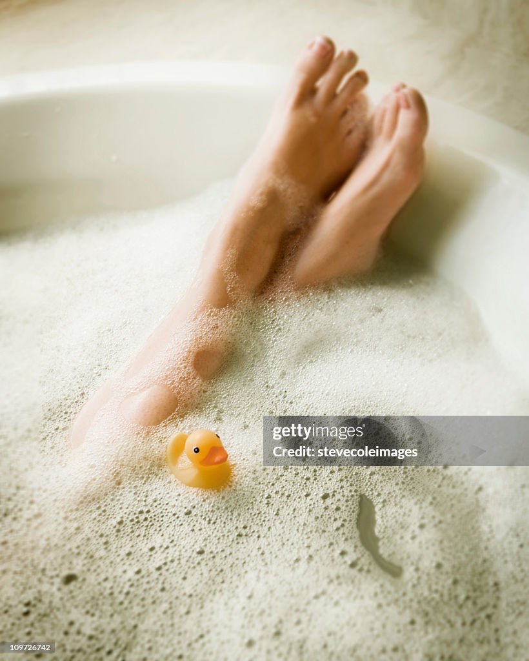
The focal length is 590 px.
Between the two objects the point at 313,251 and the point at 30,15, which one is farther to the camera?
the point at 30,15

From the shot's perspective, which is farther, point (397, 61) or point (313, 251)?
point (397, 61)

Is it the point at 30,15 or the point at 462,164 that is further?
the point at 30,15

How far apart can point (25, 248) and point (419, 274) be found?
712 millimetres

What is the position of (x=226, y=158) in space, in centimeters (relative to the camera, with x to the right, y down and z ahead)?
(-7, -31, 105)

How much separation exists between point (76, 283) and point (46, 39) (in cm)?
68

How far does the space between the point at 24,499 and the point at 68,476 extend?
2.2 inches

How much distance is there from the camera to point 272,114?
37.9 inches

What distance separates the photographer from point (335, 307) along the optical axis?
95cm

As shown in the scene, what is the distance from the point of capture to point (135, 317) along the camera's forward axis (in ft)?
3.13

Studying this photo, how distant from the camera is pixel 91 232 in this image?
3.59 feet

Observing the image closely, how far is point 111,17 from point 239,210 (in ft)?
2.66

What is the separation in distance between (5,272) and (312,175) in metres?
0.57

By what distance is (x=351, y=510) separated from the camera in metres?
0.73

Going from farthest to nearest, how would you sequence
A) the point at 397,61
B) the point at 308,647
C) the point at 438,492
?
1. the point at 397,61
2. the point at 438,492
3. the point at 308,647

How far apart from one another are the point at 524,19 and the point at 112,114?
950mm

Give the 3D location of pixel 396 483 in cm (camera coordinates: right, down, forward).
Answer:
(17, 20, 76)

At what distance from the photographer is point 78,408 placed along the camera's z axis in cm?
84

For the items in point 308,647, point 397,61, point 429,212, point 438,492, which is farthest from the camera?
point 397,61

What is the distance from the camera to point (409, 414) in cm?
83

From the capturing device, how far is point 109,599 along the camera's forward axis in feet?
2.16

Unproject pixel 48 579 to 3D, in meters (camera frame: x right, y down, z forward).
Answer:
(-0.24, 0.28, 0.66)

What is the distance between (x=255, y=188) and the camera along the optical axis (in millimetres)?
934
